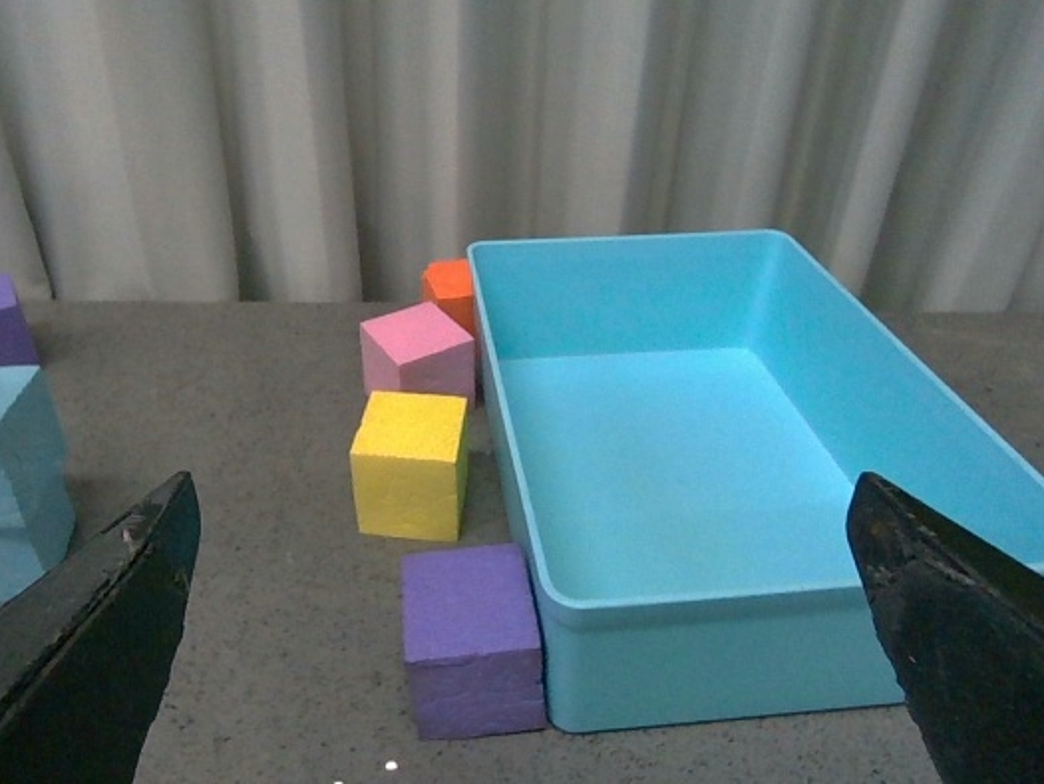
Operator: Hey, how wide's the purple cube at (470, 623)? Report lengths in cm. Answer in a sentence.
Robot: The true width of the purple cube at (470, 623) is 5.7 centimeters.
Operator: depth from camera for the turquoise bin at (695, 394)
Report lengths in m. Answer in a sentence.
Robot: Along the camera's viewing axis, the turquoise bin at (695, 394) is 0.585 meters out.
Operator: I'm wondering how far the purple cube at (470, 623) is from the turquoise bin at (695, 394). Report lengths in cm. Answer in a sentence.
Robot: Going straight from the turquoise bin at (695, 394) to the purple cube at (470, 623) covers 30.9 centimeters.
